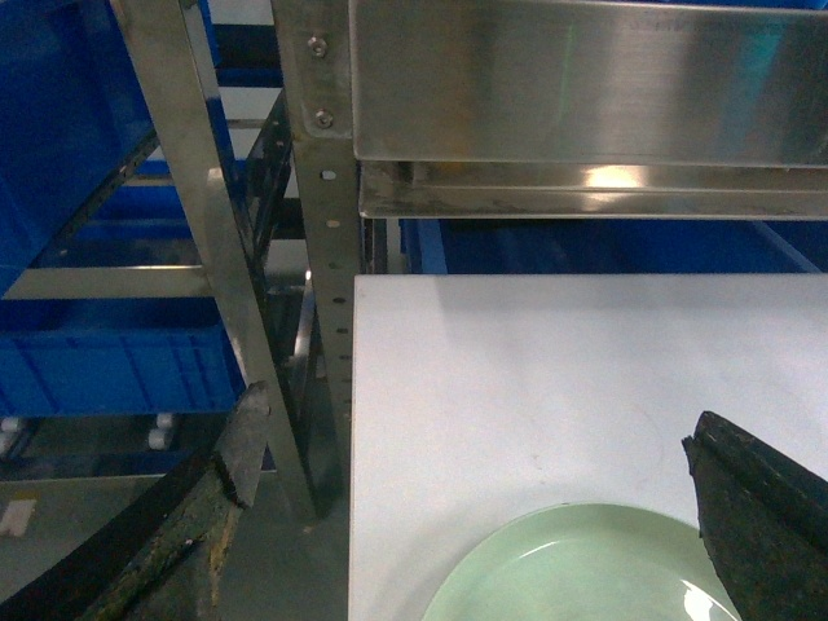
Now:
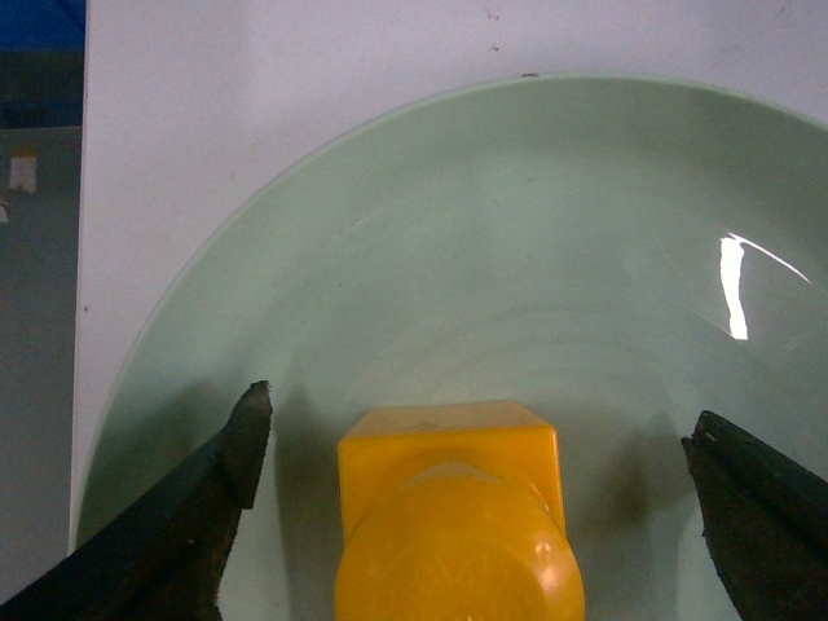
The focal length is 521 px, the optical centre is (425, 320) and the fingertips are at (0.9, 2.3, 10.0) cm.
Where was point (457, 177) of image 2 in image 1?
[538, 546]
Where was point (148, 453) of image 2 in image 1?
out of view
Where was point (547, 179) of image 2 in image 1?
[574, 545]
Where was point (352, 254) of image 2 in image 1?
[494, 586]
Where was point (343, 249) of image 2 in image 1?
[490, 583]
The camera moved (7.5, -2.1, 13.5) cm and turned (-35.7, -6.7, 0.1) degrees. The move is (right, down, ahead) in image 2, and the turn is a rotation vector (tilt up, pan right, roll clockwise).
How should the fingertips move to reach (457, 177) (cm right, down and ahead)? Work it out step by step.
Same point in image 1: (538, 546)
Lens distortion: small
Corrected for the turn = (538, 546) rotated by (35.7, 6.7, -0.1) degrees = (596, 208)
Disparity in x = 596 - 457 = 139 px
Pixels from centre = 596 - 425 = 171 px
Depth = (focal length * move right - pixels from centre * move ahead) / disparity = (521 * 7.5 - 171 * 13.5) / 139 = (3907.5 - 2308.5) / 139 = 1599 / 139 = 11.5 cm
Right of the camera = (x - centre x) * depth / focal length = (457 - 425) * 11.5 / 521 = 0.7 cm
Down from the camera = (y - centre y) * depth / focal length = (177 - 320) * 11.5 / 521 = -3.2 cm
Offset = (right, down, depth) - fingertips = (0.7, -3.2, 11.5) - (0.9, 2.3, 10.0) = (-0.2, -5.5, 1.5) cm
Is that point where the fingertips would close? no
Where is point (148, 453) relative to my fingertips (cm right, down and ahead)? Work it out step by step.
Same point in image 1: out of view, so can't triangulate
Estimated depth ≈ 9.6 cm
Right of the camera = (x - centre x) * depth / focal length = (148 - 425) * 9.6 / 521 = -5.1 cm
Down from the camera = (y - centre y) * depth / focal length = (453 - 320) * 9.6 / 521 = 2.5 cm
Offset = (right, down, depth) - fingertips = (-5.1, 2.5, 9.6) - (0.9, 2.3, 10.0) = (-6.0, 0.2, -0.4) cm
Is that point where the fingertips would close? no
